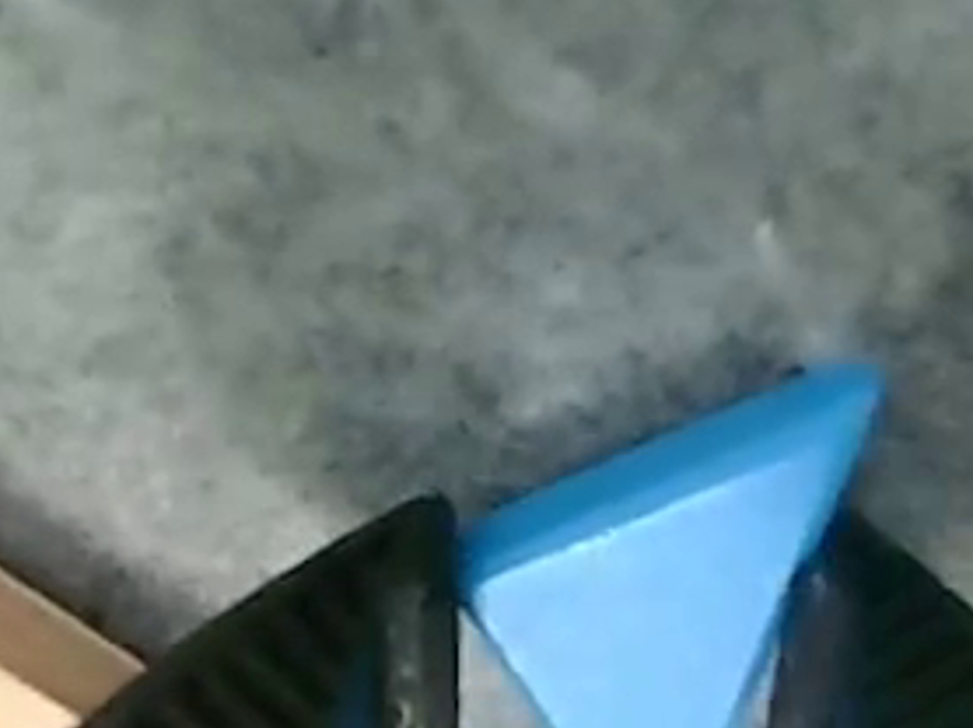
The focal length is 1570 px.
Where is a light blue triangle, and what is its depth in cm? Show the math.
Position in the image: (659, 582)
Endpoints: (502, 508), (774, 629)
Size in the image = √((774 − 502)² + (629 − 508)²) = 298 px
Real size ≈ 2.2 cm
Distance from the camera = focal length × real size / size in the image = 1570 × 2.2 / 298 = 11.6 cm
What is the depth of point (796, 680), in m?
0.11
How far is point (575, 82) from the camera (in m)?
0.11
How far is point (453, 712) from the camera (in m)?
0.11
